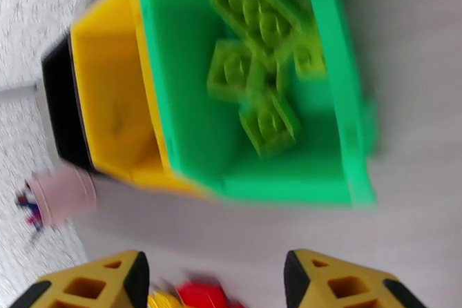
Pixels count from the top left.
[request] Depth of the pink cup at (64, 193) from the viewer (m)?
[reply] Approximately 0.42 m.
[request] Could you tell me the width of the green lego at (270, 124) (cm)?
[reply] Approximately 4 cm.
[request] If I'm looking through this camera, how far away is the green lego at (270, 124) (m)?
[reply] Approximately 0.20 m.
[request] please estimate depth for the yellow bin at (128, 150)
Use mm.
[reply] Approximately 288 mm.
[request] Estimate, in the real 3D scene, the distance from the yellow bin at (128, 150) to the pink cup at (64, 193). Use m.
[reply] Approximately 0.23 m.
